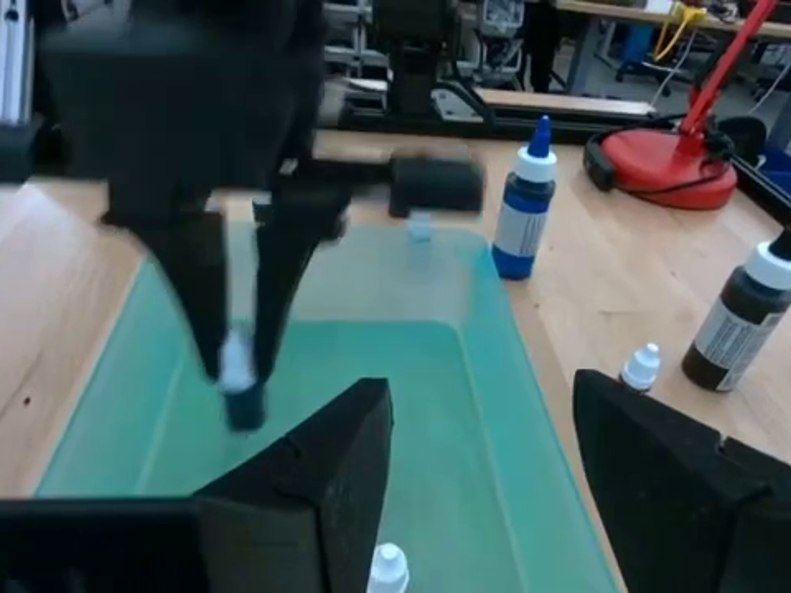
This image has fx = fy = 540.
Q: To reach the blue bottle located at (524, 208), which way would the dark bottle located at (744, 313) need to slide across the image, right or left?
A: Left.
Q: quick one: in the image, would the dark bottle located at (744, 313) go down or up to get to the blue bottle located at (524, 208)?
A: Up.
